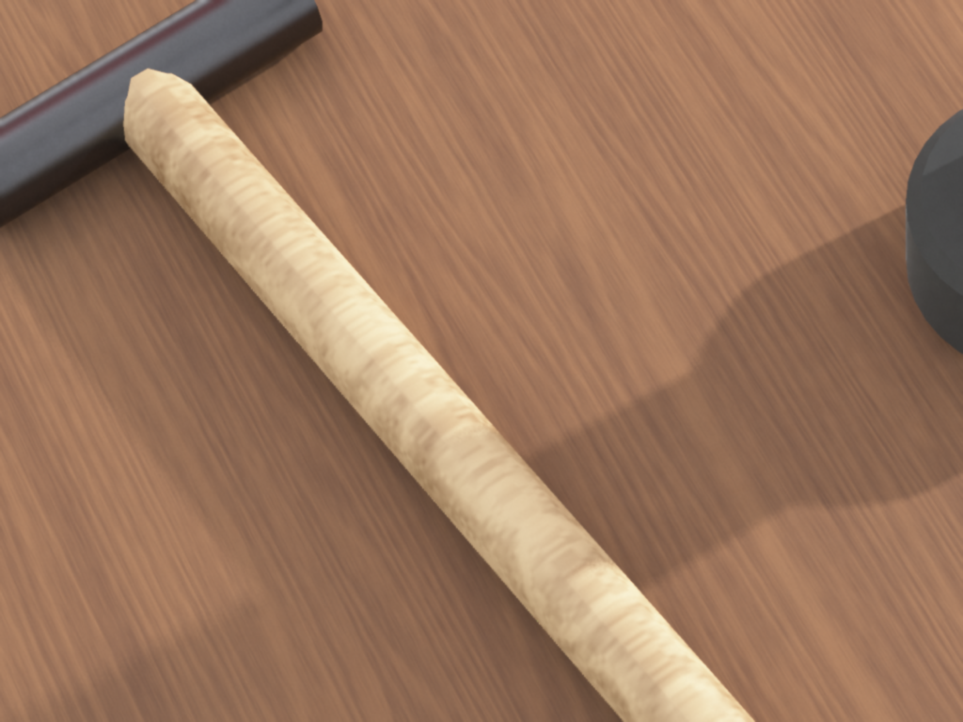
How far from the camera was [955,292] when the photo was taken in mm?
936

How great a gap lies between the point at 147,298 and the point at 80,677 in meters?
0.120

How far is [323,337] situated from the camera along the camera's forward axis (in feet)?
3.146

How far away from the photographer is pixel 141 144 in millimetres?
1006

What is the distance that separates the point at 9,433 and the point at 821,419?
0.220 meters

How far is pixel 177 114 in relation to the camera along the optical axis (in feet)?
3.287

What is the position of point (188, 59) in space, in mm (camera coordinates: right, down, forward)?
(-83, -85, 1015)

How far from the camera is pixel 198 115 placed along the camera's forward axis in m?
1.003

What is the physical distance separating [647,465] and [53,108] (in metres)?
0.199

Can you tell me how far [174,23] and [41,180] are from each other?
5.9cm

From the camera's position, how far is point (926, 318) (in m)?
0.962

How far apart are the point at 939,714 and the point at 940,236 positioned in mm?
128

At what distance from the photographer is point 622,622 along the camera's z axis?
35.30 inches

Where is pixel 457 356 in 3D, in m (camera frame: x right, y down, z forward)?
(-0.007, -0.001, 0.977)

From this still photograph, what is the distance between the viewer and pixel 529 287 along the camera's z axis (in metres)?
0.988

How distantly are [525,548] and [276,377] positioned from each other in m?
0.104

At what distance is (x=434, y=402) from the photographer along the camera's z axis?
93.9cm

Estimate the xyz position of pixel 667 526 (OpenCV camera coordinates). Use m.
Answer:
(0.049, 0.043, 0.941)

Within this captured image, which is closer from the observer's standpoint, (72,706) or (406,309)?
(72,706)
